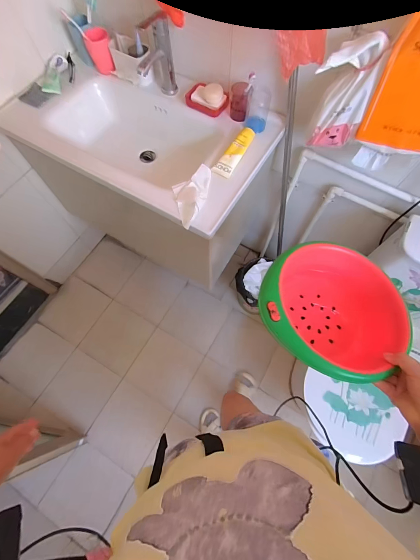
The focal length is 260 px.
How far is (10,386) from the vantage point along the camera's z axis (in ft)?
4.145

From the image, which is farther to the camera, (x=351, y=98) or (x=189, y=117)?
(x=189, y=117)

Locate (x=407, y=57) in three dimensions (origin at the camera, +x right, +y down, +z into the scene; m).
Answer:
(0.392, -0.440, 0.514)

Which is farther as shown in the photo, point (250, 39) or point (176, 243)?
point (176, 243)

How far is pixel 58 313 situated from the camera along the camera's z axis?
1426mm

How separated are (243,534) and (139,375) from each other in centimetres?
122.7

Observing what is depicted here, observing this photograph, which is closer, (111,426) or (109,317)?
(111,426)

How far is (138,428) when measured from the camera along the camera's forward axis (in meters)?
1.232

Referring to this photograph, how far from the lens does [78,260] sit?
1.487m

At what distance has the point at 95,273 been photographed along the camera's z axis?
1.500 meters

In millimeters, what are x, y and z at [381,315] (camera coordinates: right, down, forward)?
(350, 72, 529)

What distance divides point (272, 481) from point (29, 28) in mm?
1293

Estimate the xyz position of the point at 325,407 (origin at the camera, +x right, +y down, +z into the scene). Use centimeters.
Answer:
(40.6, 44.9, 91.3)

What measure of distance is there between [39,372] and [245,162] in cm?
137.4

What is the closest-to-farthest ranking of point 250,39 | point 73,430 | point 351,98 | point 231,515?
point 231,515 → point 351,98 → point 250,39 → point 73,430

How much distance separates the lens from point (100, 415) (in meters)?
1.256

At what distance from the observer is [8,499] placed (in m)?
1.115

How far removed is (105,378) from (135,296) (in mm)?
450

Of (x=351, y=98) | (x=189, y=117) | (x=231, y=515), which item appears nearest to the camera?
(x=231, y=515)

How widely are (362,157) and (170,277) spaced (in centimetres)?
106.9

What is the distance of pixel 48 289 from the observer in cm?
140.3

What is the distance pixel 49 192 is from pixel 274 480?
128.8 centimetres

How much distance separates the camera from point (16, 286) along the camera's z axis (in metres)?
1.458
